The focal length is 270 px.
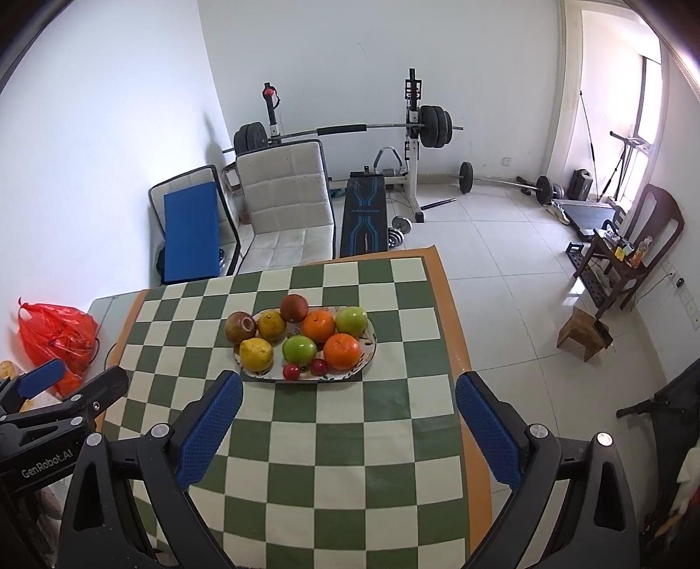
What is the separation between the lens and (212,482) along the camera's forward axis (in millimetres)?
345

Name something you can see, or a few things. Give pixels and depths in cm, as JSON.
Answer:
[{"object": "white oval plate", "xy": [370, 346], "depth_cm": 47.2}]

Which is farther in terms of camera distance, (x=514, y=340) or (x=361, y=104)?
(x=361, y=104)

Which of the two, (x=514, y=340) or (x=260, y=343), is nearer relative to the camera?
(x=260, y=343)

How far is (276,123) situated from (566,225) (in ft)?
8.423

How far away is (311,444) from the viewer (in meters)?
0.392

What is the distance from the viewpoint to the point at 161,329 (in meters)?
0.568

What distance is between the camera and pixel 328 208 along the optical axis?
3.837 feet

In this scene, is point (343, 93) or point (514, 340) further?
point (343, 93)

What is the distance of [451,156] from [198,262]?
2.178m

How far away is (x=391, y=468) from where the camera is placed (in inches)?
13.97

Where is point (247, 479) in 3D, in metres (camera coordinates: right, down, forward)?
(-0.167, 0.304, 0.353)

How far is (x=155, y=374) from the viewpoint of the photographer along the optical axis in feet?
1.601

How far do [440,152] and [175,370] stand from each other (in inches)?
95.27

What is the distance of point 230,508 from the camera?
0.316m

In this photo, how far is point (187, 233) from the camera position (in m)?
1.035

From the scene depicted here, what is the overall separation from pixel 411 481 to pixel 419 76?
2.345 meters

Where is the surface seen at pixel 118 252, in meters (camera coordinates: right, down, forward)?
(-0.983, -0.192, 0.836)
